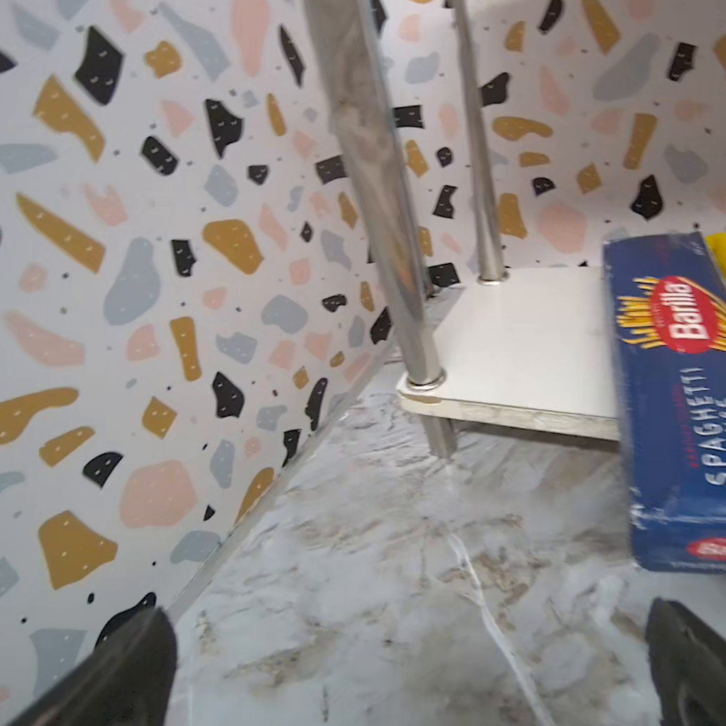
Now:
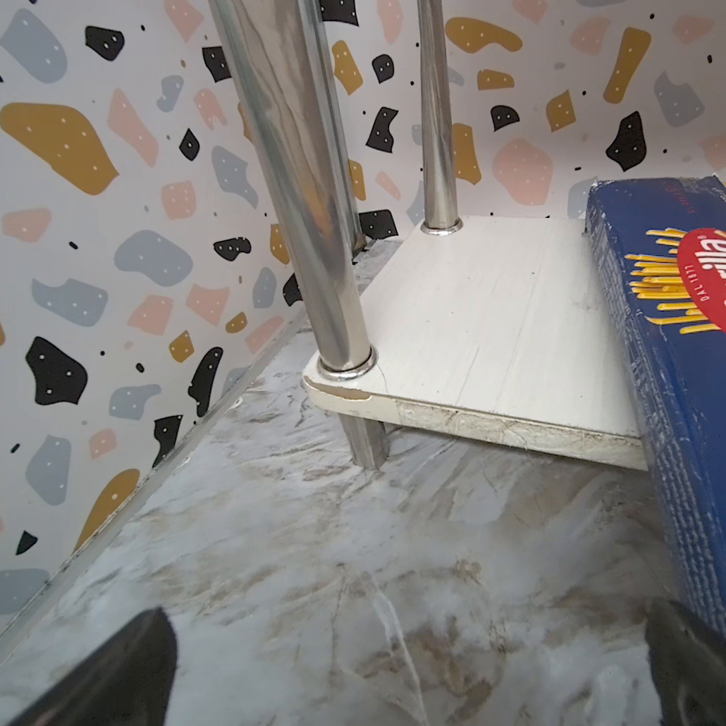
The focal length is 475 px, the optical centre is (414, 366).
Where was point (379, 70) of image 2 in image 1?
[441, 159]
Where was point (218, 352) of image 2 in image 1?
[324, 381]
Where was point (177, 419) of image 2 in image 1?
[298, 432]
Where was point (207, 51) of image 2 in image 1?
[318, 165]
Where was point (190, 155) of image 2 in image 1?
[307, 239]
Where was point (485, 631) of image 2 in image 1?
[524, 555]
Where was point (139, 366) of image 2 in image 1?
[274, 392]
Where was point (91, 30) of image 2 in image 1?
[251, 168]
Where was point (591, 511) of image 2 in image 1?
[604, 481]
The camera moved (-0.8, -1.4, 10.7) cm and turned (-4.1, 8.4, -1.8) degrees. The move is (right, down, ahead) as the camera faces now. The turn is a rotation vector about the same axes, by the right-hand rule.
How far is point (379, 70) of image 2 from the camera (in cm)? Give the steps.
In image 1: (441, 159)
Lens distortion: small, but non-square pixels can throw off triangulation
Depth ≈ 45.2 cm
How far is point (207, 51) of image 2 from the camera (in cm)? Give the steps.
In image 1: (318, 165)
Lens distortion: small, but non-square pixels can throw off triangulation
Depth ≈ 36.6 cm
